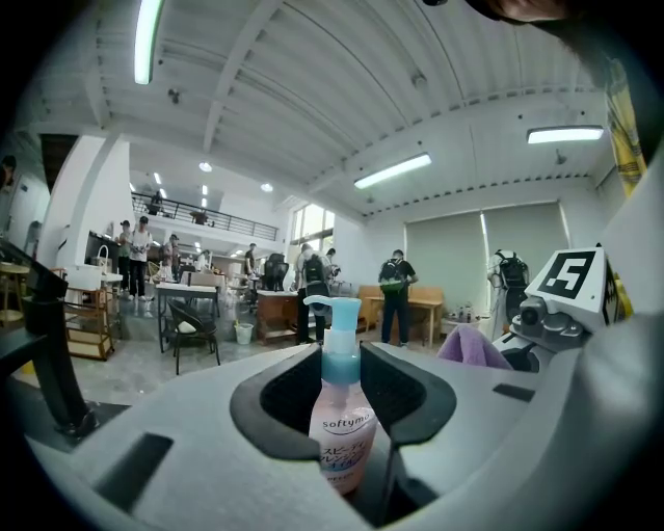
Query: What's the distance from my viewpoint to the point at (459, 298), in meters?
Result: Maybe 2.548 meters.
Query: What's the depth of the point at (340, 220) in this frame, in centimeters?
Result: Roughly 500.4 centimeters.
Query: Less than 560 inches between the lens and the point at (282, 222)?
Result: Yes
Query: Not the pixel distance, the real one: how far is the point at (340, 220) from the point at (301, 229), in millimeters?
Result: 2026 millimeters
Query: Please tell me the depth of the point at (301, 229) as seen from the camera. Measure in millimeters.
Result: Depth: 6354 millimeters.
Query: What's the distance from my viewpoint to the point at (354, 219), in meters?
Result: It's about 4.011 meters away.
